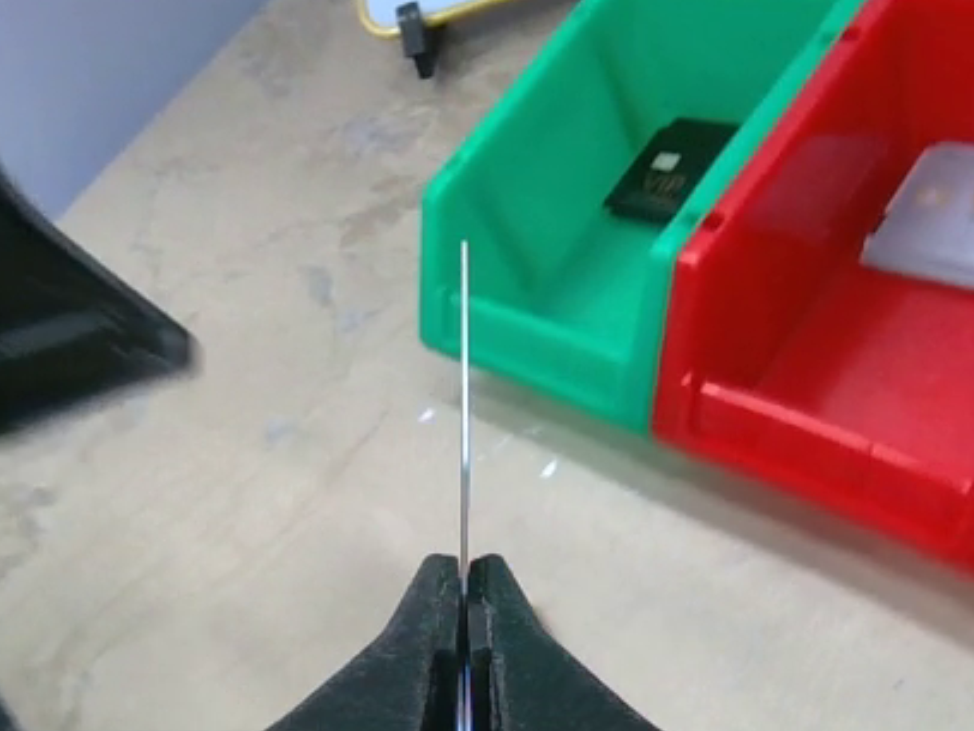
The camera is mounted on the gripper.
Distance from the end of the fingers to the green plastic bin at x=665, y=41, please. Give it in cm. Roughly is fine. Around 34 centimetres to the green plastic bin at x=665, y=41.
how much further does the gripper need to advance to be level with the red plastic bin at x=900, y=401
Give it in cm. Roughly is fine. Roughly 14 centimetres ahead of the tips.
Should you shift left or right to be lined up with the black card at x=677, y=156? Pretty sure it's right.
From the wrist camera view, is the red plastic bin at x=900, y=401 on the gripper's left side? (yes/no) no
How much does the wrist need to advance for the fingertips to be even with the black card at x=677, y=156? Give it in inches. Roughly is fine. Roughly 12 inches.
